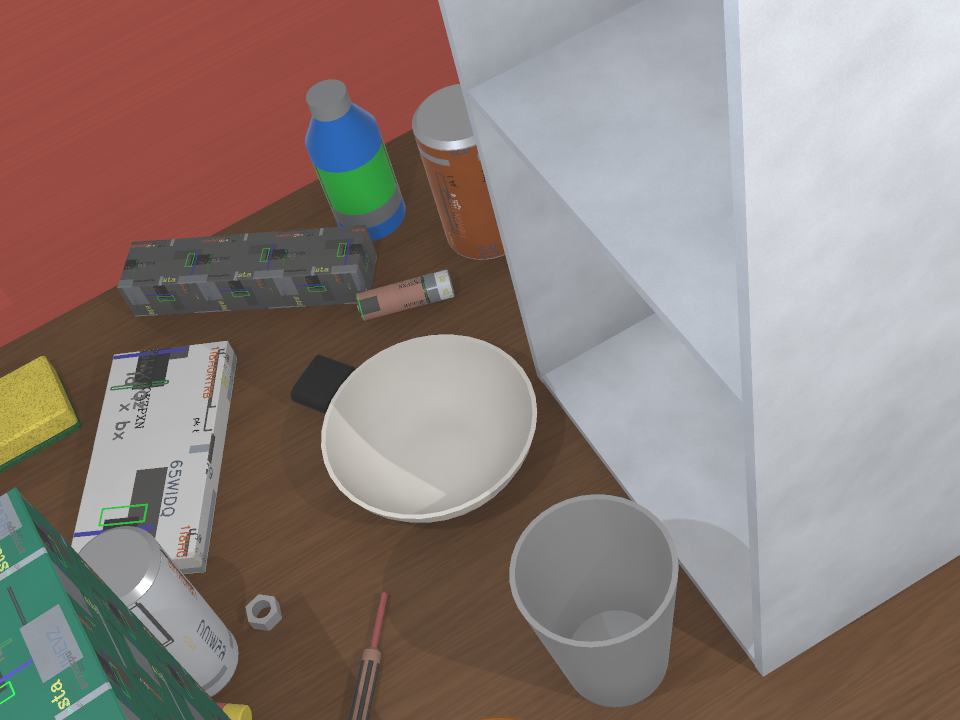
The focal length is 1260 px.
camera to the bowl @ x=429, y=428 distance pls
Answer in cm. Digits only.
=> 86.3
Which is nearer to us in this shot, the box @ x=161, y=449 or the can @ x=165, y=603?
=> can
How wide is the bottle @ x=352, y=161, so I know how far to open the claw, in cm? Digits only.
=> 5.4
